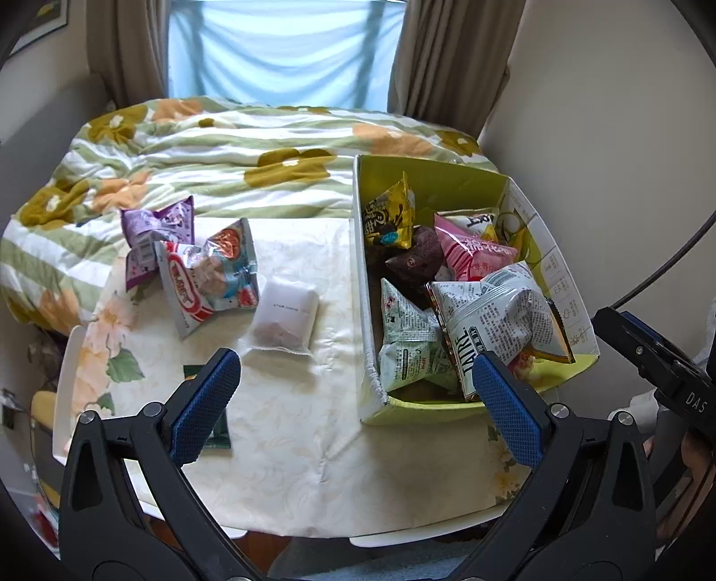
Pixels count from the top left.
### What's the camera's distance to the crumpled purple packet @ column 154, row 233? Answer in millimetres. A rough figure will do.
The camera is 315 millimetres from the crumpled purple packet @ column 154, row 233.

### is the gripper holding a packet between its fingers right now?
No, nothing is gripped

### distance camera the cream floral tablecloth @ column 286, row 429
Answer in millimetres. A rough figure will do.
Its depth is about 281 millimetres.

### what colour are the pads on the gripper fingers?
Blue

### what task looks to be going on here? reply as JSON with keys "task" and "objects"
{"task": "moving snack packets between the table and the box", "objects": ["snack packets", "box", "table"]}

